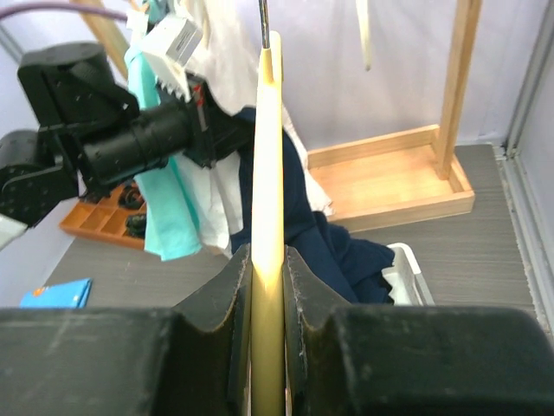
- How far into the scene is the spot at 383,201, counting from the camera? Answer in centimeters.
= 76.1
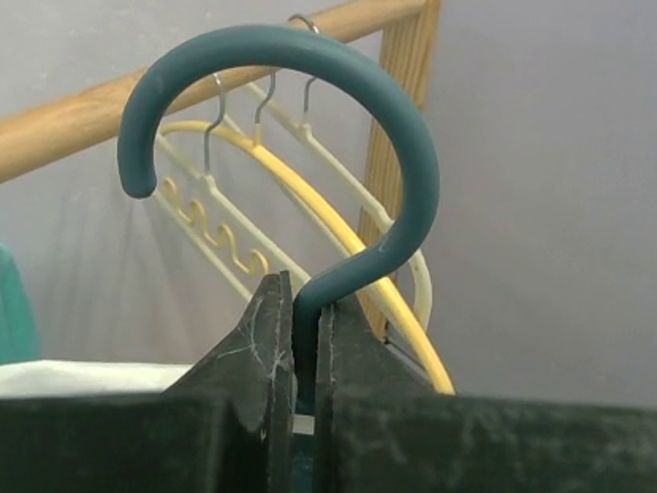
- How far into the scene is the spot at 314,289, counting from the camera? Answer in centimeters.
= 12.4
